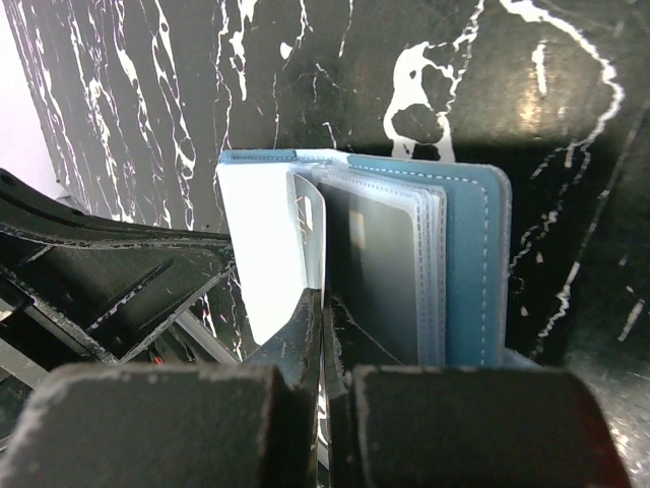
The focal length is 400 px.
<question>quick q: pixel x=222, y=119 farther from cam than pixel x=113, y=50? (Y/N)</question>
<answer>N</answer>
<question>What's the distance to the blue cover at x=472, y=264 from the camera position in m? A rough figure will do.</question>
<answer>about 0.09 m</answer>
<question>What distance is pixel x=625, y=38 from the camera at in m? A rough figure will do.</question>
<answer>about 0.08 m</answer>
